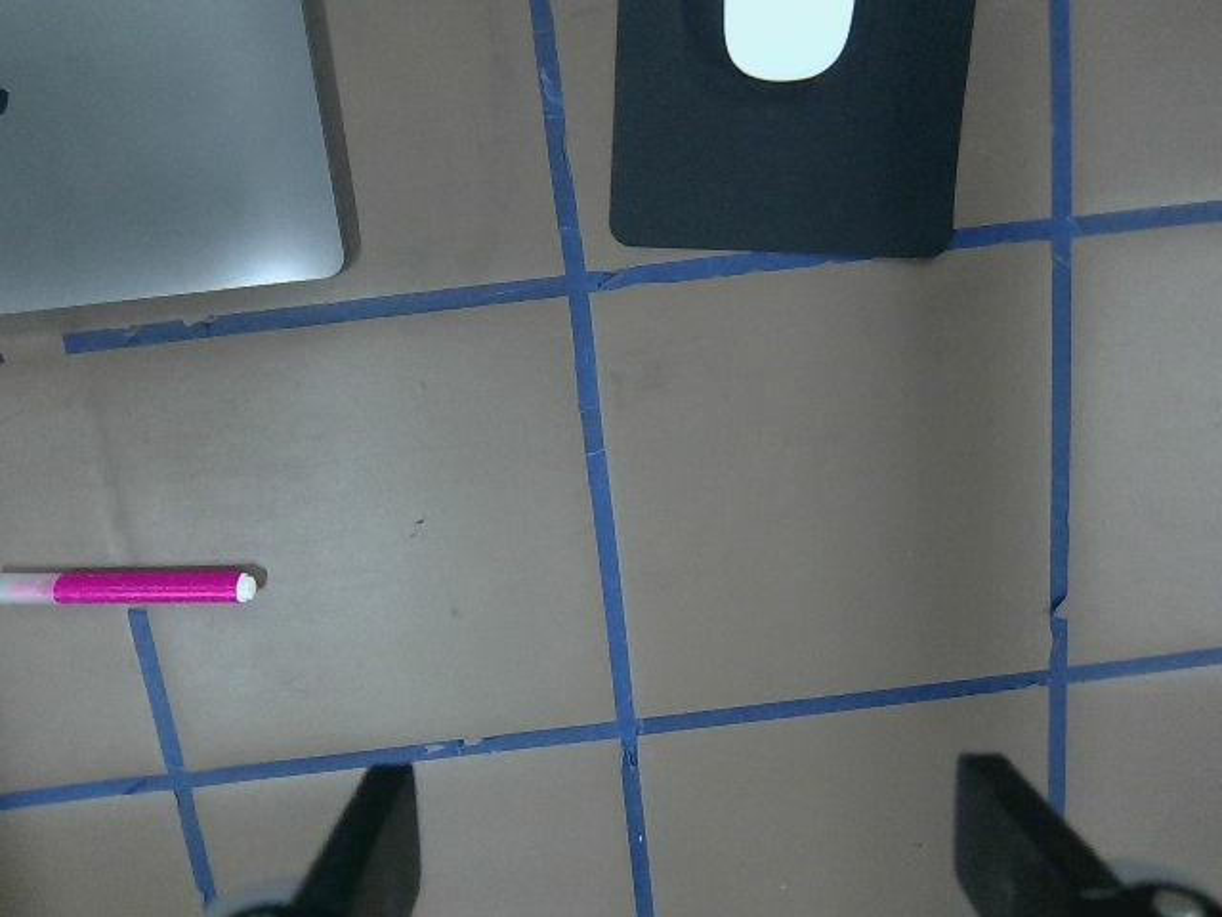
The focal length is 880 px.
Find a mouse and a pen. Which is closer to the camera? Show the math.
Mouse: at (789, 33), depth: about 40.0 cm
Pen: at (132, 587), depth: about 44.5 cm
Depths: 40.0 < 44.5
Closer to the camera: mouse
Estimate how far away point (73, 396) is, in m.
0.43
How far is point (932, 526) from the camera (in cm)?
46.5
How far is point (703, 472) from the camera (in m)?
0.45
